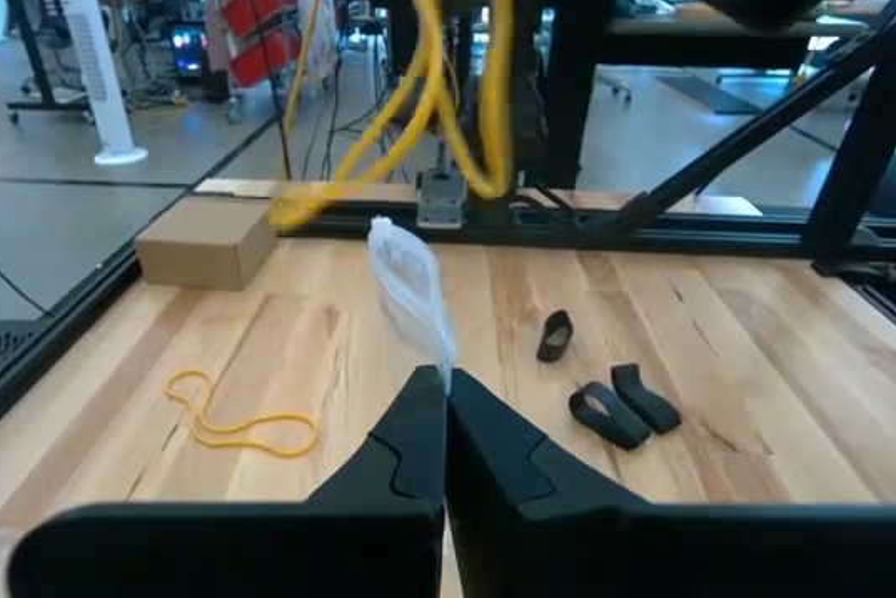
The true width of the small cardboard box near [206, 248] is 132 mm.
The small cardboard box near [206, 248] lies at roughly 511 mm from the camera.
